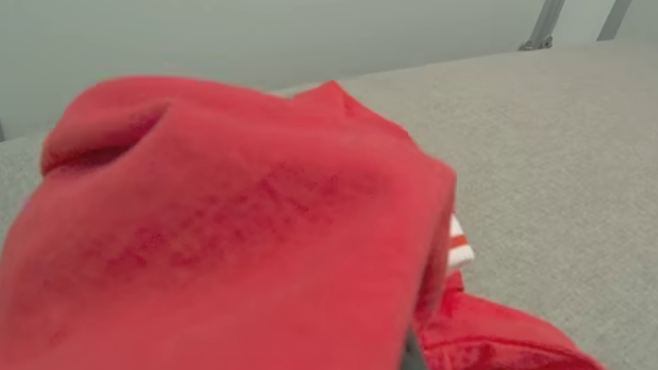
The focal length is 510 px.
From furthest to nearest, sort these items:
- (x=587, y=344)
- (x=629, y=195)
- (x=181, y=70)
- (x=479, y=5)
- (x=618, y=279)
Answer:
(x=479, y=5)
(x=181, y=70)
(x=629, y=195)
(x=618, y=279)
(x=587, y=344)

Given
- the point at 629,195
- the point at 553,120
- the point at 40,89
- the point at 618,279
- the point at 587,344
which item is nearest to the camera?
the point at 587,344

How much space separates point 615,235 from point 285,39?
565 millimetres

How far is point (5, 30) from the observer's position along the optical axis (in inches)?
21.37

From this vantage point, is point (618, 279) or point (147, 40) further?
point (147, 40)

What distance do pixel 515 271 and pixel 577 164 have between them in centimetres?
14.5

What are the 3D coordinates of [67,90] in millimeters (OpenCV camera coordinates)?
(-305, -108, 611)

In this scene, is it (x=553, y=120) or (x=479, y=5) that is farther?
(x=479, y=5)

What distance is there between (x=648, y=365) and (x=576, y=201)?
12.8cm

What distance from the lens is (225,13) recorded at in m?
0.678

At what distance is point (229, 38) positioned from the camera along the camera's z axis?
0.699 meters

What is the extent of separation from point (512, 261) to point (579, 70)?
0.369 metres

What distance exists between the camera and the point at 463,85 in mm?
460

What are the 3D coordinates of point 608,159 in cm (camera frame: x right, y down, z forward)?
(21.4, -2.0, 37.7)

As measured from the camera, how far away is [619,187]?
0.344 meters

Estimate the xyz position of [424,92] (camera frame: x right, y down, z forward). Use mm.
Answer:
(82, -79, 441)

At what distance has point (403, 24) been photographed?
0.875 m

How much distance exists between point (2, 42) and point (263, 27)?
0.311 m

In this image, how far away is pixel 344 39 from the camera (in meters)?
0.817

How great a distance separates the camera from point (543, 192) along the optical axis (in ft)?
1.071

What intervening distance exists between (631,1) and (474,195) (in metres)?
0.902

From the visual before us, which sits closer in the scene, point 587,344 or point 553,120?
point 587,344

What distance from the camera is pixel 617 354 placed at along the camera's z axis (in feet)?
0.729
